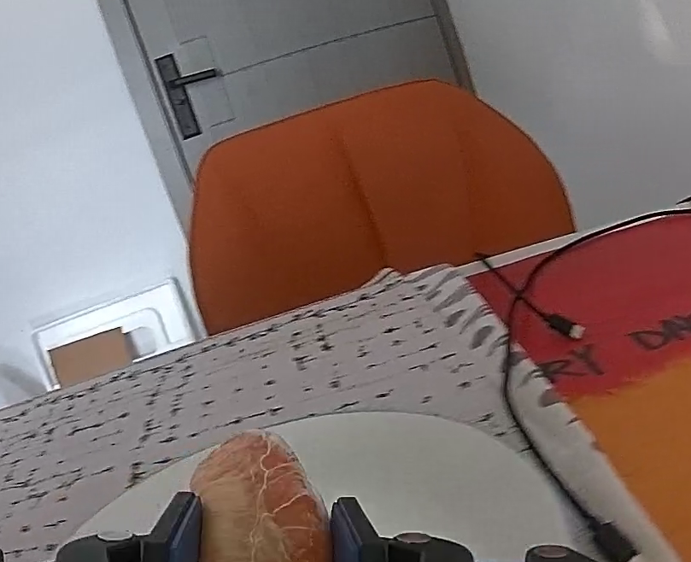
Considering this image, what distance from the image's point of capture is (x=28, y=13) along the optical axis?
1495 mm

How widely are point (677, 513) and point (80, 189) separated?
1.700 meters

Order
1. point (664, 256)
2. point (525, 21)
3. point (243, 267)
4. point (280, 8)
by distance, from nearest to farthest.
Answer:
point (664, 256), point (243, 267), point (525, 21), point (280, 8)

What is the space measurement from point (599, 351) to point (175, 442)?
262mm

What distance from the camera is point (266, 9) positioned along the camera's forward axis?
5.243ft

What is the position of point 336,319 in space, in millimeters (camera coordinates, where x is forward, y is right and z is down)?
(499, -7, 29)

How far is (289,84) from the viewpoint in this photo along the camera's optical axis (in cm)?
165.5

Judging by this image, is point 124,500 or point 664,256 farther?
point 664,256

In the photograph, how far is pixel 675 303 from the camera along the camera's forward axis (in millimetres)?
379

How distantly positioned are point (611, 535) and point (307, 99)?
1.591 m

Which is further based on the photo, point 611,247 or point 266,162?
point 266,162

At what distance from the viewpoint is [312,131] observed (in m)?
0.829

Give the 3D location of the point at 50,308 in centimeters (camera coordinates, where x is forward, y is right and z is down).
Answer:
(171.1, -84.9, 6.7)

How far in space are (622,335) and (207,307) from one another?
1.543ft

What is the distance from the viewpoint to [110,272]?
5.611 feet

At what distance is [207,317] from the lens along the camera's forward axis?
2.305ft

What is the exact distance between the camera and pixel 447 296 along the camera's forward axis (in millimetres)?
460

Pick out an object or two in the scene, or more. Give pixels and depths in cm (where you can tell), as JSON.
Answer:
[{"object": "cable", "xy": [563, 326]}, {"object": "white plate", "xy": [431, 467], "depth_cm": 24.1}]
